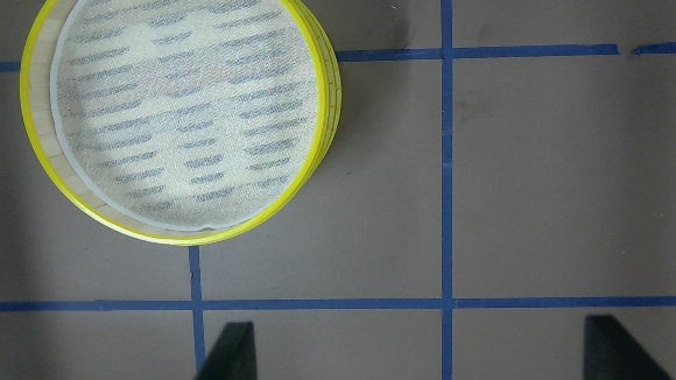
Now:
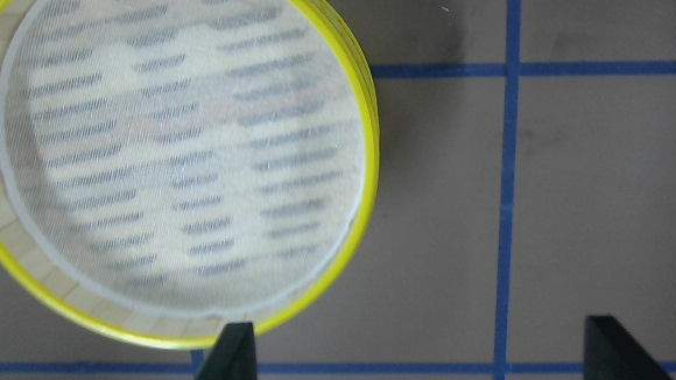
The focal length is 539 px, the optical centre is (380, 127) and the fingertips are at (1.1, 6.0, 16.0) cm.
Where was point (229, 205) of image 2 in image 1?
[221, 145]
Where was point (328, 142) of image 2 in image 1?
[295, 96]
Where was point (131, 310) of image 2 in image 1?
[145, 224]
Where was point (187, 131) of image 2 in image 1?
[191, 88]
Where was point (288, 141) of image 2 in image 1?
[266, 95]
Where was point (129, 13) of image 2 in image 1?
[152, 2]
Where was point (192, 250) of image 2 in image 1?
[193, 180]
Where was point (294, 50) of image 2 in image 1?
[270, 27]
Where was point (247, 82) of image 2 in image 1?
[236, 51]
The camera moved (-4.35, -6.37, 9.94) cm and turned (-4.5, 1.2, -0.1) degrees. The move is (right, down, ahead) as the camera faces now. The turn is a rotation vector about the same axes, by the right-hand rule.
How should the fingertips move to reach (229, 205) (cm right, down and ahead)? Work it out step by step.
Match in image 1: (221, 145)
Lens distortion: small
With the camera's turn undone = (221, 145) rotated by (4.5, -1.2, 0.1) degrees = (209, 102)
Parallax in y = 102 - 205 = -103 px
Pixels from centre = 102 - 127 = -25 px
Depth = (focal length * move down - pixels from centre * move ahead) / parallax = (539 * (-6.37) - (-25) * 9.94) / (-103) = (-3433.43 - (-248.5)) / (-103) = -3184.93 / (-103) = 30.9 cm
Right of the camera = (x - centre x) * depth / focal length = (229 - 380) * 30.9 / 539 = -8.7 cm
Down from the camera = (y - centre y) * depth / focal length = (205 - 127) * 30.9 / 539 = 4.5 cm
Offset = (right, down, depth) - fingertips = (-8.7, 4.5, 30.9) - (1.1, 6.0, 16.0) = (-9.8, -1.5, 14.9) cm
Between the fingers? no
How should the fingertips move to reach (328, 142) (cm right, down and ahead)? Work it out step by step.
Match in image 1: (295, 96)
Lens distortion: small
With the camera's turn undone = (295, 96) rotated by (4.5, -1.2, 0.1) degrees = (283, 53)
Parallax in y = 53 - 142 = -89 px
Pixels from centre = 53 - 127 = -74 px
Depth = (focal length * move down - pixels from centre * move ahead) / parallax = (539 * (-6.37) - (-74) * 9.94) / (-89) = (-3433.43 - (-735.56)) / (-89) = -2697.87 / (-89) = 30.3 cm
Right of the camera = (x - centre x) * depth / focal length = (328 - 380) * 30.3 / 539 = -2.9 cm
Down from the camera = (y - centre y) * depth / focal length = (142 - 127) * 30.3 / 539 = 0.8 cm
Offset = (right, down, depth) - fingertips = (-2.9, 0.8, 30.3) - (1.1, 6.0, 16.0) = (-4.0, -5.2, 14.3) cm
Between the fingers? no
